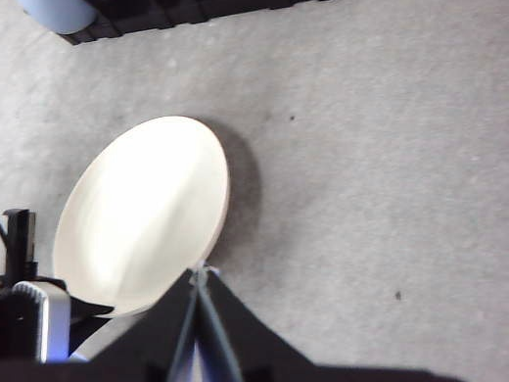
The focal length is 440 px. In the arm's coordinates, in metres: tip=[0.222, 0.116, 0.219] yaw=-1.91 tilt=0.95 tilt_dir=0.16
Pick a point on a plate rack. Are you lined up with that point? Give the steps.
Plate rack: at (206, 3)
Going straight down, the gripper lands at: (377, 343)
Gap right in the image ≈ -0.112 m
Gap up in the image ≈ 0.332 m
Image right, in the arm's axes = (cos(yaw), sin(yaw)) = (cos(-1.91), sin(-1.91)) = (-0.333, -0.943)
Image up, in the arm's axes = (-sin(yaw), cos(yaw)) = (0.943, -0.333)
Move = gap right × image right + gap up × image up = -0.112 × (-0.333, -0.943) + 0.332 × (0.943, -0.333) = (0.350, -0.005) m
New position = tip + move = (0.222, 0.116) + (0.350, -0.005) = (0.572, 0.111) m
Distance to move = √(0.350² + (-0.005)²) = 0.350 m
Lined up (within 0.02 m)? 0.350 ≥ 0.02, so no
